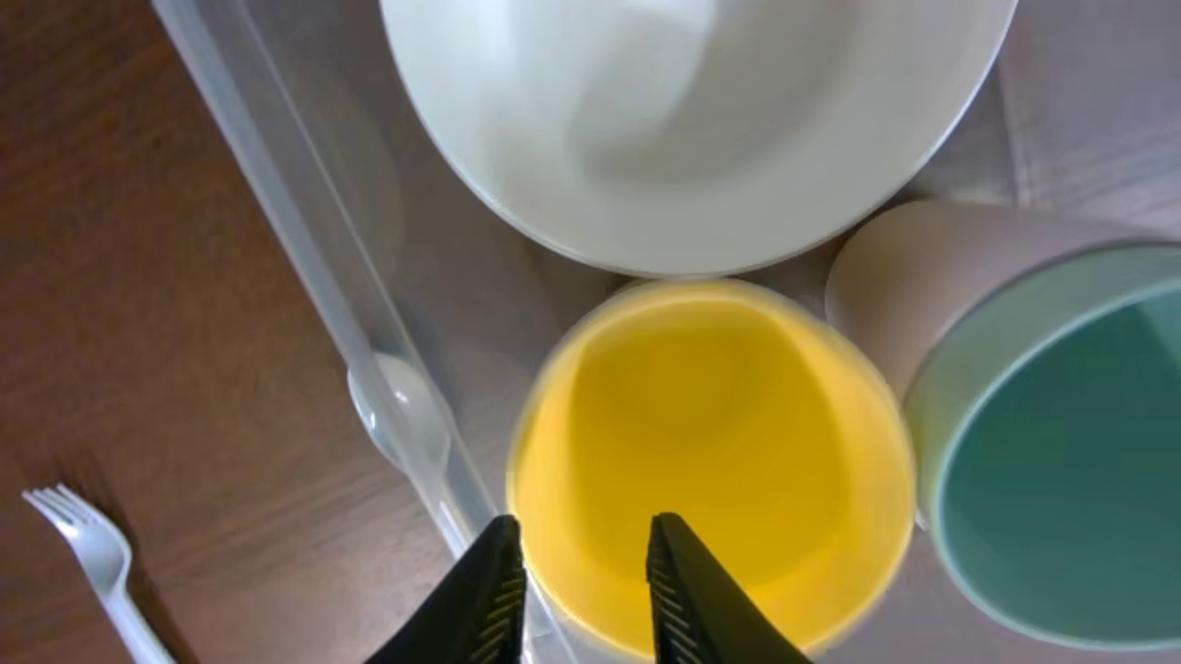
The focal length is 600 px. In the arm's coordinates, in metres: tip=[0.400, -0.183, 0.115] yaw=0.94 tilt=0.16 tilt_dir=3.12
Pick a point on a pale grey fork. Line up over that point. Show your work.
Pale grey fork: at (96, 541)
Spot straight below the gripper: (624, 320)
Offset right in the image: about -0.231 m
Offset up in the image: about -0.109 m
Image right, in the arm's axes = (cos(yaw), sin(yaw)) = (cos(0.94), sin(0.94)) = (0.590, 0.808)
Image up, in the arm's axes = (-sin(yaw), cos(yaw)) = (-0.808, 0.590)
Move = offset right * image right + offset up * image up = -0.231 * (0.590, 0.808) + (-0.109) * (-0.808, 0.590) = (-0.048, -0.251) m
Goal = tip + move = (0.400, -0.183) + (-0.048, -0.251) = (0.352, -0.434) m
Length of the move = sqrt((-0.048)^2 + (-0.251)^2) = 0.256 m
Lined up before moving (within 0.02 m)? 0.256 >= 0.02, so no
